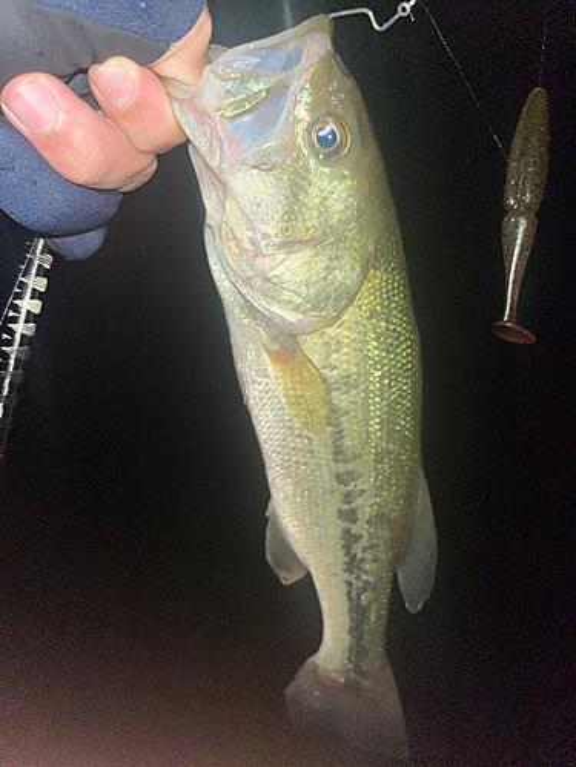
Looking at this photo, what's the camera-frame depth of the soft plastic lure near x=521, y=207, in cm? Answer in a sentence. The soft plastic lure near x=521, y=207 appears at a camera distance of 18.0 cm.
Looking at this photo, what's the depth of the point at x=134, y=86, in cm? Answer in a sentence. The point at x=134, y=86 appears at a camera distance of 7.6 cm.
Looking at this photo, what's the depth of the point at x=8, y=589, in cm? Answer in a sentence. The point at x=8, y=589 appears at a camera distance of 20.1 cm.
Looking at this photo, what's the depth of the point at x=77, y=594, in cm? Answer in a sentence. The point at x=77, y=594 appears at a camera distance of 20.2 cm.
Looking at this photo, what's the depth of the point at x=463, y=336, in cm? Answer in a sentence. The point at x=463, y=336 appears at a camera distance of 23.2 cm.
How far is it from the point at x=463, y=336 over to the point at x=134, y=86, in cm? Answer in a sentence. The vector from the point at x=463, y=336 to the point at x=134, y=86 has a length of 19.4 cm.
